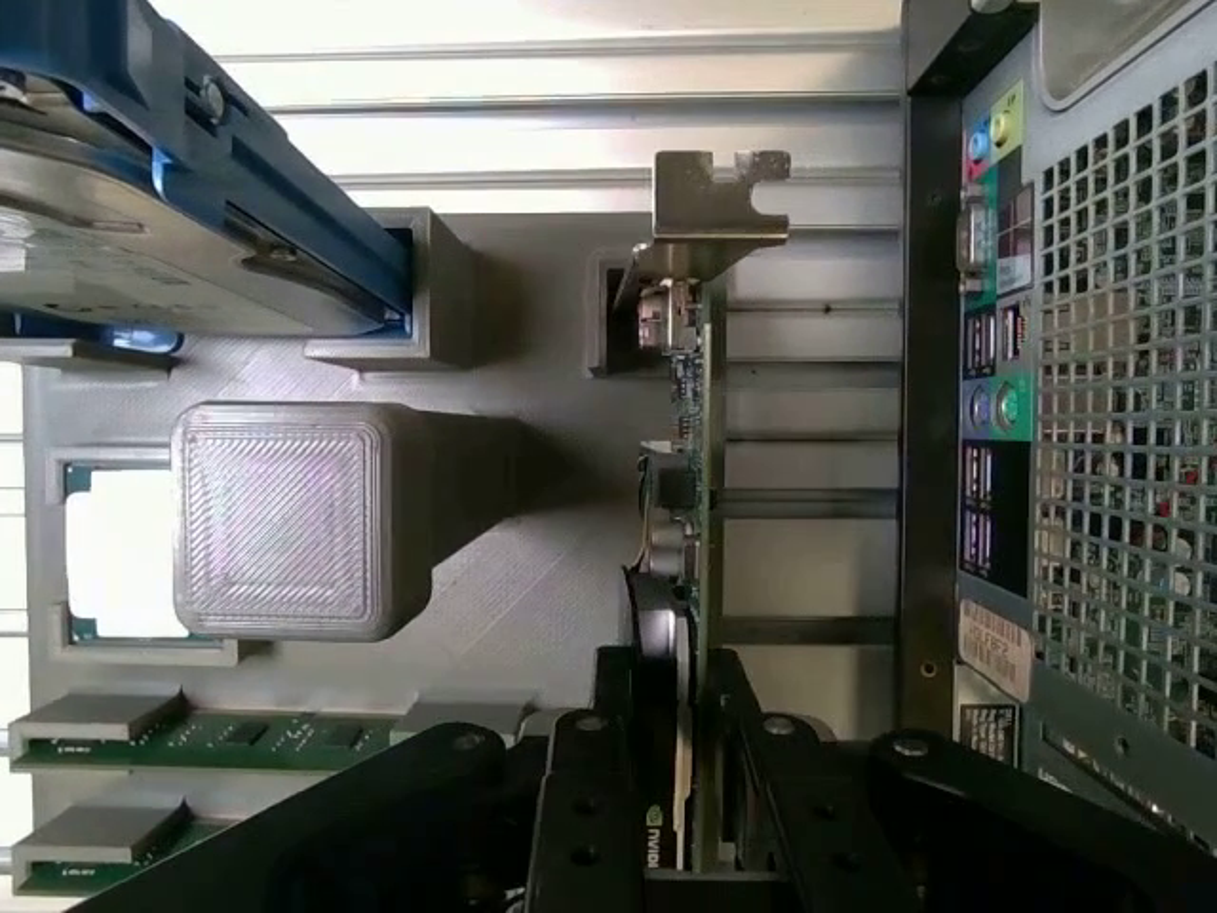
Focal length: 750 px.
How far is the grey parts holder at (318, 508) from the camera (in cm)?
8.9
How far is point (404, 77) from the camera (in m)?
0.233
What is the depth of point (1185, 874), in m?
0.075
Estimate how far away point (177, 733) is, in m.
0.222
